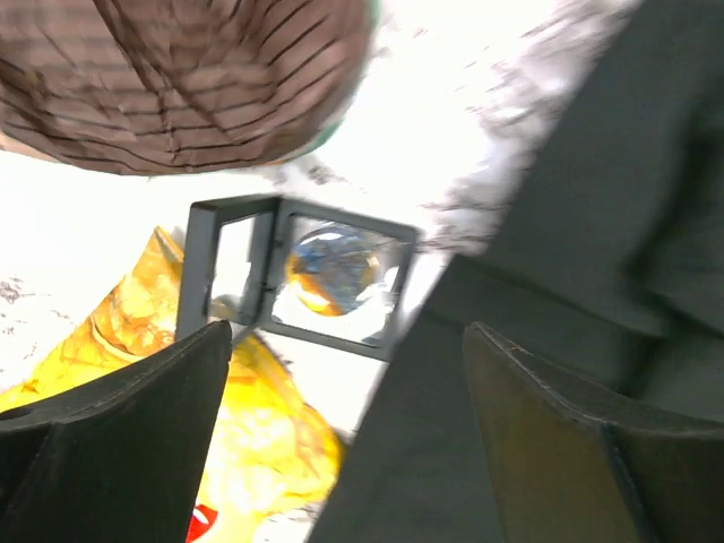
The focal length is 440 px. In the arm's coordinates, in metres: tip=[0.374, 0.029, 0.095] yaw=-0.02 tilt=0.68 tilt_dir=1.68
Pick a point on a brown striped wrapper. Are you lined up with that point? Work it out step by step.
Brown striped wrapper: pixel (181, 80)
Going straight down, the gripper lands at: (368, 285)
Error right in the picture ≈ -0.028 m
Error up in the picture ≈ 0.070 m
Picture right, in the arm's axes = (cos(yaw), sin(yaw)) = (cos(-0.02), sin(-0.02)) = (1.000, -0.020)
Picture up, in the arm's axes = (-sin(yaw), cos(yaw)) = (0.020, 1.000)
Move = error right * picture right + error up * picture up = -0.028 * (1.000, -0.020) + 0.070 * (0.020, 1.000) = (-0.027, 0.071) m
Goal = tip + move = (0.374, 0.029) + (-0.027, 0.071) = (0.347, 0.100) m
Length of the move = sqrt((-0.027)^2 + 0.071^2) = 0.076 m
Lined up (within 0.02 m)? 0.076 >= 0.02, so no
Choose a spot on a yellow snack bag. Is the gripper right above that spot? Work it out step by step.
Yellow snack bag: pixel (250, 453)
Going straight down, the gripper lands at: (368, 285)
Error right in the picture ≈ -0.053 m
Error up in the picture ≈ -0.077 m
Picture right, in the arm's axes = (cos(yaw), sin(yaw)) = (cos(-0.02), sin(-0.02)) = (1.000, -0.020)
Picture up, in the arm's axes = (-sin(yaw), cos(yaw)) = (0.020, 1.000)
Move = error right * picture right + error up * picture up = -0.053 * (1.000, -0.020) + (-0.077) * (0.020, 1.000) = (-0.055, -0.076) m
Goal = tip + move = (0.374, 0.029) + (-0.055, -0.076) = (0.319, -0.047) m
Length of the move = sqrt((-0.055)^2 + (-0.076)^2) = 0.094 m
Lined up (within 0.02 m)? 0.094 >= 0.02, so no
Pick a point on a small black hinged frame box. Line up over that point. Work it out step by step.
Small black hinged frame box: pixel (276, 272)
Going straight down, the gripper lands at: (368, 285)
Error right in the picture ≈ -0.046 m
Error up in the picture ≈ 0.006 m
Picture right, in the arm's axes = (cos(yaw), sin(yaw)) = (cos(-0.02), sin(-0.02)) = (1.000, -0.020)
Picture up, in the arm's axes = (-sin(yaw), cos(yaw)) = (0.020, 1.000)
Move = error right * picture right + error up * picture up = -0.046 * (1.000, -0.020) + 0.006 * (0.020, 1.000) = (-0.046, 0.007) m
Goal = tip + move = (0.374, 0.029) + (-0.046, 0.007) = (0.328, 0.036) m
Length of the move = sqrt((-0.046)^2 + 0.007^2) = 0.047 m
Lined up to begin with (within 0.02 m)? 0.047 >= 0.02, so no
